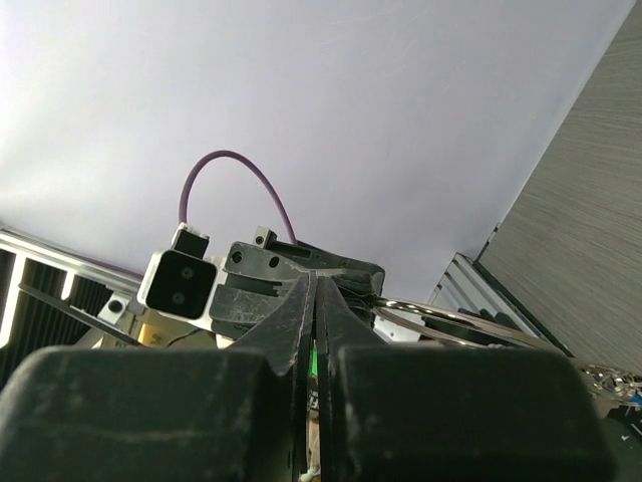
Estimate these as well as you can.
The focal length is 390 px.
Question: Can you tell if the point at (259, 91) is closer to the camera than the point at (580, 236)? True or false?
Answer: False.

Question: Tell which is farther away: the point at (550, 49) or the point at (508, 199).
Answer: The point at (508, 199).

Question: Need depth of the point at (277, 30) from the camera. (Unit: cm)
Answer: Approx. 62.0 cm.

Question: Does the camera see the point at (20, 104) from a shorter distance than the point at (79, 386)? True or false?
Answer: False.

